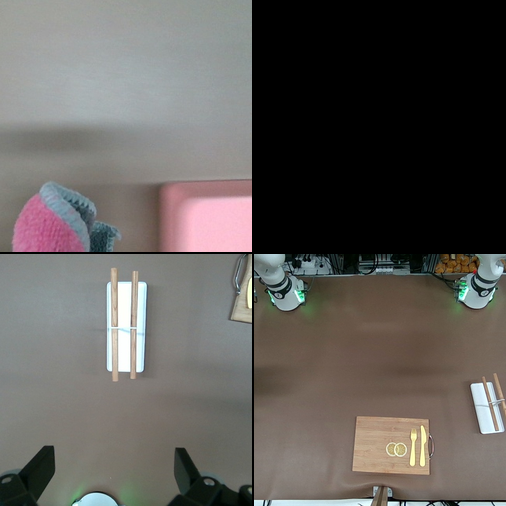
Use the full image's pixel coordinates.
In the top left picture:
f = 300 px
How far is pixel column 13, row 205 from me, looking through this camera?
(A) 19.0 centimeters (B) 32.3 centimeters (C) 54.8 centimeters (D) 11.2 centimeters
B
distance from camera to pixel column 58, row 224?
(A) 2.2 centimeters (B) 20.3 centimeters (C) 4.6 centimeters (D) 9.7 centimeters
D
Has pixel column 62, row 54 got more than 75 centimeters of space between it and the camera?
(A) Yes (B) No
B
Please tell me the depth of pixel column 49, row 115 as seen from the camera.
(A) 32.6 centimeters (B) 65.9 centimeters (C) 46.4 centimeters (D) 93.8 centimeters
A
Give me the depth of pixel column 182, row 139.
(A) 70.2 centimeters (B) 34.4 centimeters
B
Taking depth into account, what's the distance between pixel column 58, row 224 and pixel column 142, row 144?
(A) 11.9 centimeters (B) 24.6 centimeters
B
